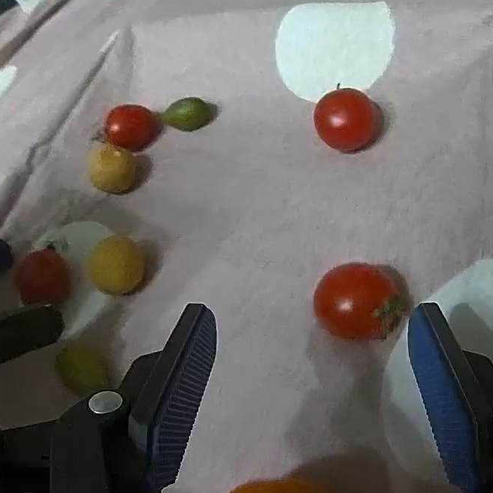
Query: Across, is the red tomato near (356, 298) bigger than 0.6 in? (Y/N)
Result: Y
Query: Which is closer to the camera if you compare the red tomato near (356, 298) and the yellow-green fruit near (116, 262)?
Result: red tomato
